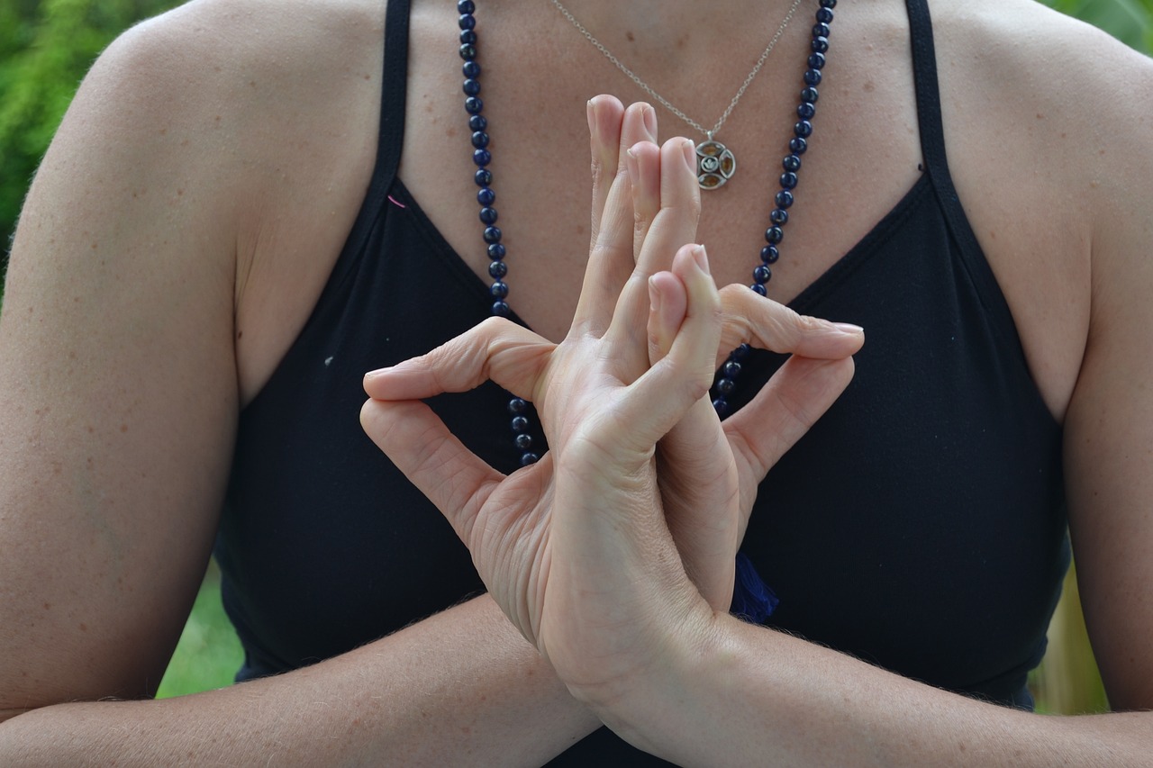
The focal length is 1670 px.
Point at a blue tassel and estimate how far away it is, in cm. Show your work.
Location: (750, 594)
Opposite edges: (739, 553), (760, 623)
Size in pixels = √((760 − 739)² + (623 − 553)²) = 73 px
Real size ≈ 2.6 cm
Distance from the camera = focal length × real size ÷ size in pixels = 1670 × 2.6 ÷ 73 = 59.5 cm
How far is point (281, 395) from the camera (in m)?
0.615
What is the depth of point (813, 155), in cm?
64.0
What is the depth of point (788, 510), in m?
0.608
